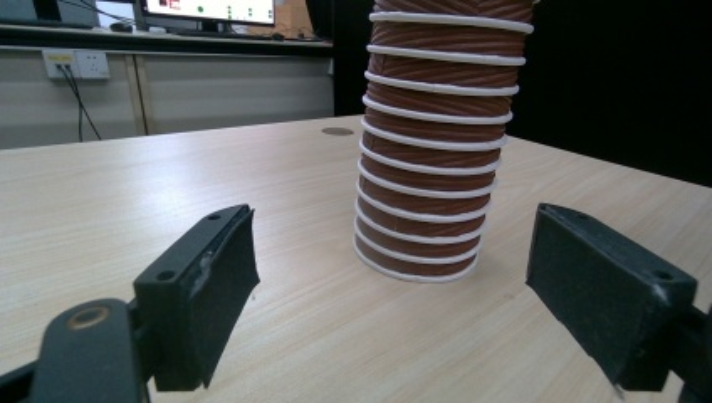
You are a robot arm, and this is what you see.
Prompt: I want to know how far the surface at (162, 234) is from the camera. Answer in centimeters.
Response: 25.0

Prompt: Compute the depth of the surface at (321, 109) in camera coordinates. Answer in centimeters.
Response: 184.1

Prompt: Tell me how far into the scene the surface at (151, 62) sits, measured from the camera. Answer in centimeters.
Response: 135.2

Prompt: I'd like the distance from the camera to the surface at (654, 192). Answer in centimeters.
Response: 40.0

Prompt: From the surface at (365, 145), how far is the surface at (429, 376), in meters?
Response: 0.129

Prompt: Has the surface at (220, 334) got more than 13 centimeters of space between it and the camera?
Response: No.

